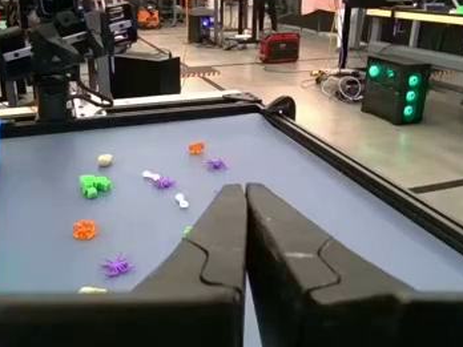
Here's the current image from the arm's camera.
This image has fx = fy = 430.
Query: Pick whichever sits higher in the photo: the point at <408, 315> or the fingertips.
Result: the fingertips
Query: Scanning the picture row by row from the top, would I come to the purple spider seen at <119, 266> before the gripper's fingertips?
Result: no
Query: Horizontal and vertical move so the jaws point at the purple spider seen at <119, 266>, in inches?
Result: 3.1 in to the left, then 7.0 in down
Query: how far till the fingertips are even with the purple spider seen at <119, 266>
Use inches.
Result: 8.4 in
